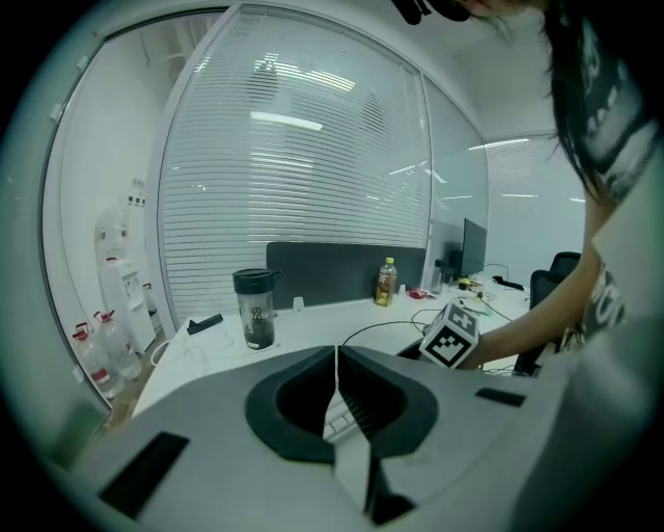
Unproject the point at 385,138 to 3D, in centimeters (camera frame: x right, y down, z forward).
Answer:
(24.9, -62.0, 61.5)

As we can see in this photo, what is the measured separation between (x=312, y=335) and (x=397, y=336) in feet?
0.860

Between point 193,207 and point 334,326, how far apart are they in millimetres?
599

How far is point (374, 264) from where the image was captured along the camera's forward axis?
0.673 meters

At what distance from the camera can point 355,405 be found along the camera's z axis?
0.083 meters

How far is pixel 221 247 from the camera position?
0.442 metres

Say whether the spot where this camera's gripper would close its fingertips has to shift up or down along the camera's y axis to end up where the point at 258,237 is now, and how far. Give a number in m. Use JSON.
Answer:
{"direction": "up", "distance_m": 0.150}

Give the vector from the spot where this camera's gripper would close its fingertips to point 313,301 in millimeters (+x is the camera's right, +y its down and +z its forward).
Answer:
(-86, 84, 479)

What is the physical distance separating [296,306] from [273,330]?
174 mm

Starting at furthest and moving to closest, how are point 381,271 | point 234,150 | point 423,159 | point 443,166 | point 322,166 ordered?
point 443,166
point 423,159
point 381,271
point 322,166
point 234,150

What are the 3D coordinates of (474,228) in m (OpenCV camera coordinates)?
(1.000, -0.272, 0.876)

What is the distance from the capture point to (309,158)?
505 mm

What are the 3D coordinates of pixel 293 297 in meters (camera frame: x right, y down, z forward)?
(-0.149, 0.114, 0.549)

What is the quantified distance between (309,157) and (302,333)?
1.981 ft

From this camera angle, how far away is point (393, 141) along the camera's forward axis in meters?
0.638

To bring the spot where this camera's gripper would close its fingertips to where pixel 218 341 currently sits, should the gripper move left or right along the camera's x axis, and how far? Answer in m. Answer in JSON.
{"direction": "left", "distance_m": 0.323}

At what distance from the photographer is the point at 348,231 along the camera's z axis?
626mm

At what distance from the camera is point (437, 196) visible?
83.5cm

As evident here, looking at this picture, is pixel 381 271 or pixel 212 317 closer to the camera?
pixel 212 317

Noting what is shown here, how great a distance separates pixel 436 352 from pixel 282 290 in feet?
1.555

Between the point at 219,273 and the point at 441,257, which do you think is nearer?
the point at 219,273

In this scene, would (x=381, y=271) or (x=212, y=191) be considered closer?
(x=212, y=191)

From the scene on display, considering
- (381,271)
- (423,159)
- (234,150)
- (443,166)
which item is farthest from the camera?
(443,166)

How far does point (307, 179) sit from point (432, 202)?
75.3cm

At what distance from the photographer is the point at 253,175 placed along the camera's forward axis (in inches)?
17.33

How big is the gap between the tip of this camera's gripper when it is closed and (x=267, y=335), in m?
0.329

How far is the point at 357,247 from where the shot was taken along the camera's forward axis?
61.8 cm
